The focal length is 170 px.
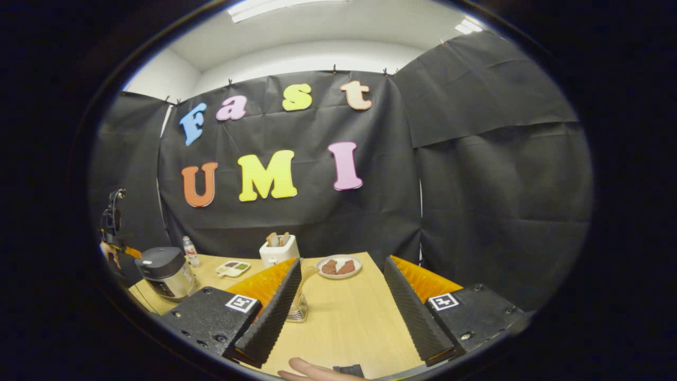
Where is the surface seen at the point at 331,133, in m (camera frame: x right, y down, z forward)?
(-0.045, -0.412, 0.964)

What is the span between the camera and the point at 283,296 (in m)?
0.091

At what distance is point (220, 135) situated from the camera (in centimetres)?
84.3

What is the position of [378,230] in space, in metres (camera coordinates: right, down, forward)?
(0.241, 0.252, 0.998)

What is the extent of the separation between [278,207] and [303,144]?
0.439m

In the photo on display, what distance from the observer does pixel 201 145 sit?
0.813 m

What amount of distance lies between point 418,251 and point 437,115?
0.982 meters

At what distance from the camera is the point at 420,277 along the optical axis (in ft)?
0.333

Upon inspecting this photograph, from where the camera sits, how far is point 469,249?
62.3cm

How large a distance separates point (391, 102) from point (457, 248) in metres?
1.114

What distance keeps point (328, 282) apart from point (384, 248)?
0.536 meters

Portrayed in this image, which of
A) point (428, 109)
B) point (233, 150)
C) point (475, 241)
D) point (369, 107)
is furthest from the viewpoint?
point (369, 107)

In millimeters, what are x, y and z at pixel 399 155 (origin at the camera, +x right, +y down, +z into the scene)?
(370, -265, 982)

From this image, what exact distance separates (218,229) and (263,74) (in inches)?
50.05

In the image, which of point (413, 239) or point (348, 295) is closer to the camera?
point (348, 295)

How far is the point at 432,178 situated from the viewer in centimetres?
87.6

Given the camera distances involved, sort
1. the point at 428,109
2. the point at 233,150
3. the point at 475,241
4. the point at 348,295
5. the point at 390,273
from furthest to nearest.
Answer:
1. the point at 233,150
2. the point at 428,109
3. the point at 475,241
4. the point at 348,295
5. the point at 390,273

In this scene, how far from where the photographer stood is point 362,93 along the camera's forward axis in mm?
982

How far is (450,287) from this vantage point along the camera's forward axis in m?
0.081

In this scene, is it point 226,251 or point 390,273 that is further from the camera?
point 226,251

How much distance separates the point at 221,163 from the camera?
85.2cm

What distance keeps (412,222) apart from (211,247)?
4.293 ft

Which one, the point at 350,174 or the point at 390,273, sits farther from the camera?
the point at 350,174
